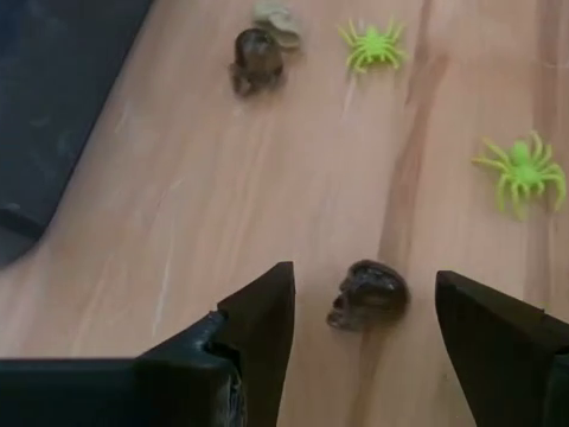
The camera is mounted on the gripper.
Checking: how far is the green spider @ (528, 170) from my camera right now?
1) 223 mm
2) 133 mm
2) 133 mm
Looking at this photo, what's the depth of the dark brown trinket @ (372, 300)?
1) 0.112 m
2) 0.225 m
1) 0.112 m
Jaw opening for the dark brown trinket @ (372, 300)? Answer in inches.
0.8 in
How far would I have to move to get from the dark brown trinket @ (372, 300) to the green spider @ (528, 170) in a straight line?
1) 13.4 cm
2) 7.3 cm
2) 7.3 cm
